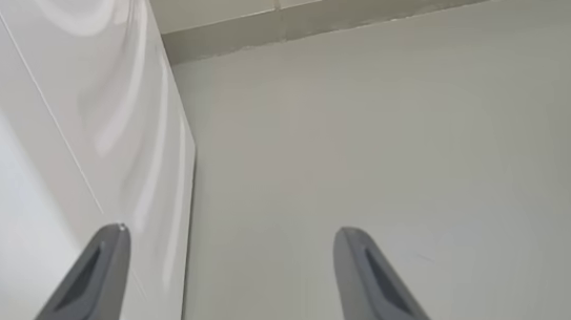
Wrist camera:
Input: the camera and the point at x=72, y=125 more than 50 cm apart? (Y/N)
Output: N
Input: Depth to the point at x=566, y=25, please. No need to be exact.
Output: approx. 93 cm
Input: quick check: the point at x=281, y=293 or the point at x=6, y=30 closer to cam?
Output: the point at x=6, y=30
Input: I want to know how far the point at x=361, y=32 is from the camera. No need to be exact.
Output: approx. 105 cm
Input: Can you tell how far the point at x=221, y=174 is from the camera? No need to be exact.
Output: approx. 78 cm
Input: depth of the point at x=398, y=15
No need to be exact.
Output: approx. 106 cm
